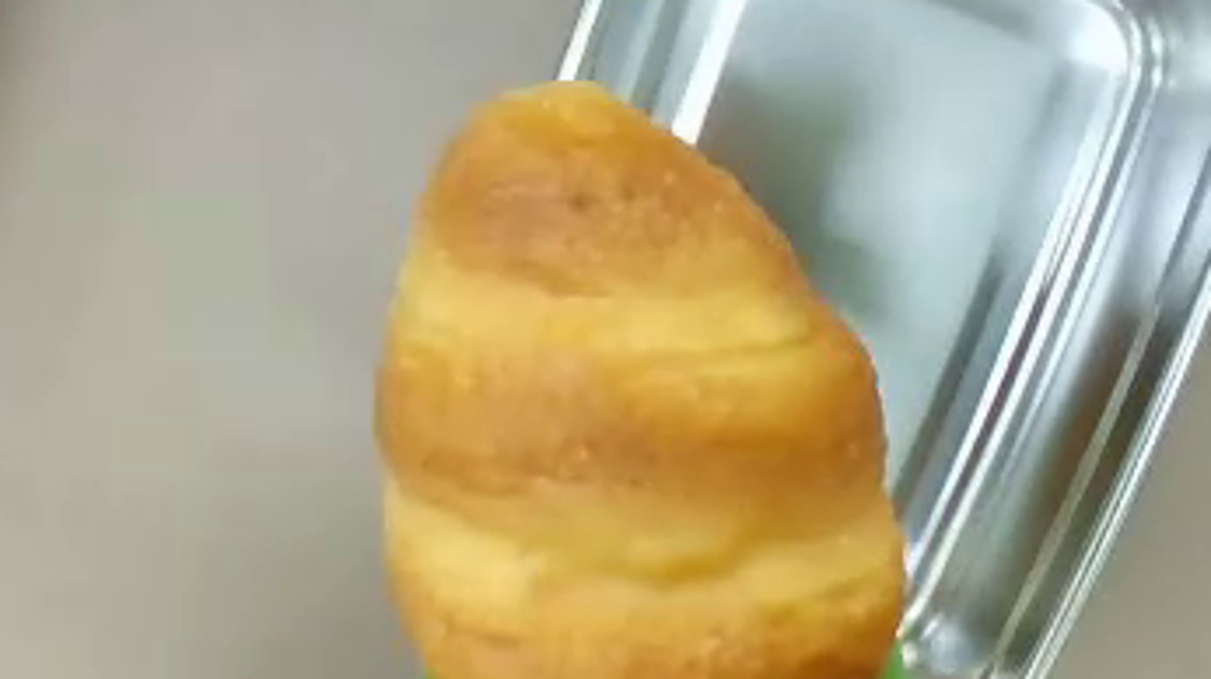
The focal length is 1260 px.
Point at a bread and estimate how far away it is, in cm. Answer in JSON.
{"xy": [645, 554], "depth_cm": 10.0}
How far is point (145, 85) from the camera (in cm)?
27.3
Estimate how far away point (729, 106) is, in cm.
26.9
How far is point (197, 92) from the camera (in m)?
0.273
